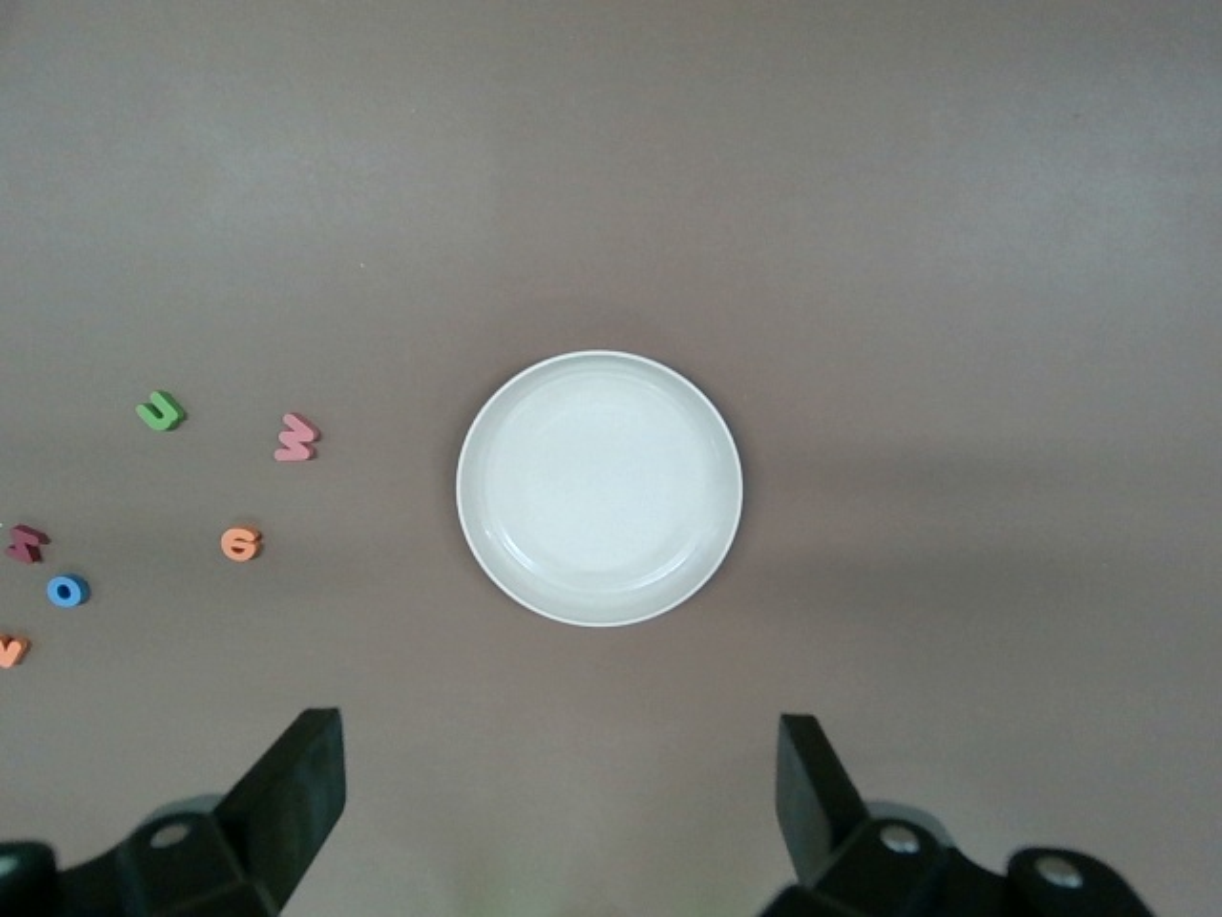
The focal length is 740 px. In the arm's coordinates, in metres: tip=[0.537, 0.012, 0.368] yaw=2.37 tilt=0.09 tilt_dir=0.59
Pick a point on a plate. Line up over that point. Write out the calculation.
Plate: at (600, 472)
Spot straight below the gripper: (604, 439)
Error right in the picture ~ -0.004 m
Error up in the picture ~ -0.025 m
Picture right, in the arm's axes = (cos(yaw), sin(yaw)) = (cos(2.37), sin(2.37)) = (-0.717, 0.697)
Picture up, in the arm's axes = (-sin(yaw), cos(yaw)) = (-0.697, -0.717)
Move = error right * picture right + error up * picture up = -0.004 * (-0.717, 0.697) + (-0.025) * (-0.697, -0.717) = (0.020, 0.015) m
Target = tip + move = (0.537, 0.012) + (0.020, 0.015) = (0.557, 0.027) m
Distance to move = sqrt(0.020**2 + 0.015**2) = 0.025 m
Lined up to begin with (within 0.02 m)? 0.025 >= 0.02, so no
